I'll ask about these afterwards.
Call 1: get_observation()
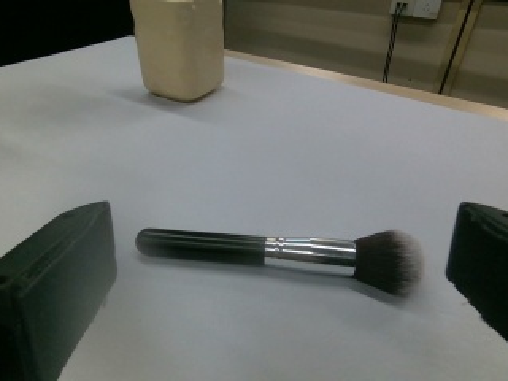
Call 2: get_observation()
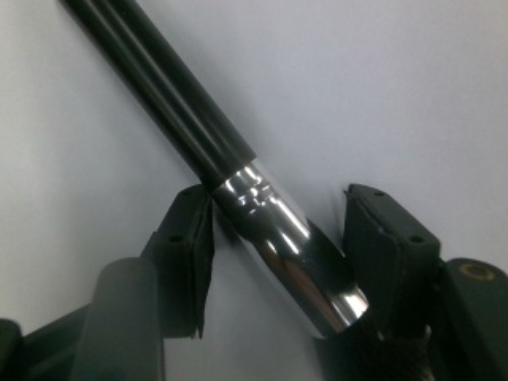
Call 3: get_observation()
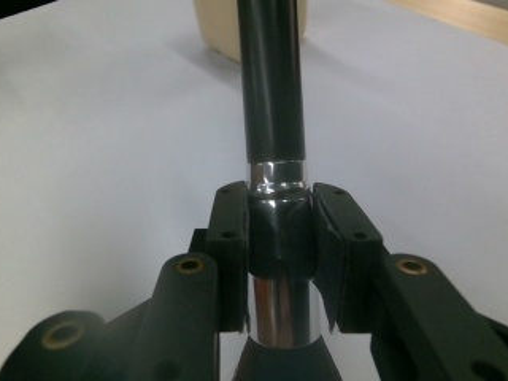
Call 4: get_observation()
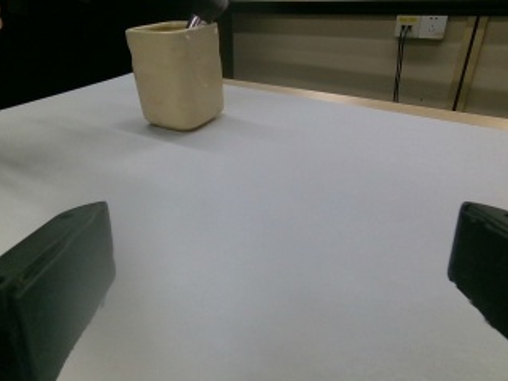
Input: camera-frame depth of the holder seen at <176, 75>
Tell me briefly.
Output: Looks like 0.359 m.
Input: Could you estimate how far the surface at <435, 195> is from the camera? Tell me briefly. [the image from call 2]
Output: 0.108 m or so.
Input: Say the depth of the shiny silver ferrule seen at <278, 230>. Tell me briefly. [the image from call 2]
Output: Roughly 0.093 m from the viewpoint.
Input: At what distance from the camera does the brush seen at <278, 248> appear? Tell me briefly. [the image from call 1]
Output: The camera is 0.199 m from the brush seen at <278, 248>.
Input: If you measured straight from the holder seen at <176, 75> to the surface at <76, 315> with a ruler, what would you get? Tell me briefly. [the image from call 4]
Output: Somewhere around 0.327 m.
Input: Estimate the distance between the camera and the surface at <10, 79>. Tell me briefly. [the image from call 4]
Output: Approximately 0.719 m.
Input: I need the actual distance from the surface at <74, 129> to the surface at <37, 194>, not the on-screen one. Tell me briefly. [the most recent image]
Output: Best guess: 0.157 m.
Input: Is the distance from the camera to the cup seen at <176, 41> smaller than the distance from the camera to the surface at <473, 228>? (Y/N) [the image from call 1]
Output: N.
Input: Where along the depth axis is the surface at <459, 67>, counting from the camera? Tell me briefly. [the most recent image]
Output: I'd say 1.264 m.
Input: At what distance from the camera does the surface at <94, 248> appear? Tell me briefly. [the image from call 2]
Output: About 0.110 m from the camera.
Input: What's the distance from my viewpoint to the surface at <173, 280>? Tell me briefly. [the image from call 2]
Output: Close to 0.066 m.
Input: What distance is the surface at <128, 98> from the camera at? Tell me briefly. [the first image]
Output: About 0.412 m.
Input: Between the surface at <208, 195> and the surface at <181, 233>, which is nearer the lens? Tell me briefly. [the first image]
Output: Closer: the surface at <181, 233>
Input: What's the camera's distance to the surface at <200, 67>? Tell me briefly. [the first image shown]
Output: I'd estimate 0.384 m.
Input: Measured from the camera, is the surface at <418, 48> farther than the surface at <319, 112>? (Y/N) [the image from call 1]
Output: Y.
